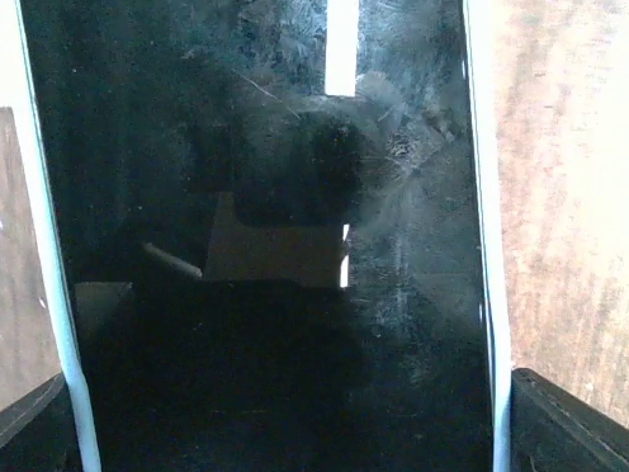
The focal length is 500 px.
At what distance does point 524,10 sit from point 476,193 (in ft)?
0.437

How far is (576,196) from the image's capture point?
18.9 cm

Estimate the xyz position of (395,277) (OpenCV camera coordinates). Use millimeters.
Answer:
(13, 7, 85)

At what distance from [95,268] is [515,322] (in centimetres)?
17.5

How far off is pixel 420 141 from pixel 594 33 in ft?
0.447

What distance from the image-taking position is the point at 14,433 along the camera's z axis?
0.068 m

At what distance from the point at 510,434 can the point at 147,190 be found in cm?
7.8

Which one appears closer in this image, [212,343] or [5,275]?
[212,343]

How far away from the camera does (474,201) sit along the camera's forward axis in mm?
84

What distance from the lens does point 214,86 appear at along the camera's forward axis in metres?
0.080

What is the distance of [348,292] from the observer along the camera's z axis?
0.085m

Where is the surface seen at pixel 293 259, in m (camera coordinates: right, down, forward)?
(-0.004, 0.004, 0.084)

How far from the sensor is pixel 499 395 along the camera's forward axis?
86mm

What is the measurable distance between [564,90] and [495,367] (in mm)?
138

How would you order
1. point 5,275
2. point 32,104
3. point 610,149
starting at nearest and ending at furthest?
point 32,104 < point 610,149 < point 5,275

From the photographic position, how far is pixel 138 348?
82 mm

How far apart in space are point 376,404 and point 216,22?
6.9cm

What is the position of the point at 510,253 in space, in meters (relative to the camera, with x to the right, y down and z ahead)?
(0.078, 0.007, 0.201)

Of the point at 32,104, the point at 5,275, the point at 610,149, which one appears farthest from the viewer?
the point at 5,275

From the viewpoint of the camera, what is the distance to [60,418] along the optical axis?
0.265 ft

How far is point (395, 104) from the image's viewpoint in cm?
8.1

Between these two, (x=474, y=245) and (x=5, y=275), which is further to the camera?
(x=5, y=275)

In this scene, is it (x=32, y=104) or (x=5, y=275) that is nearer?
(x=32, y=104)
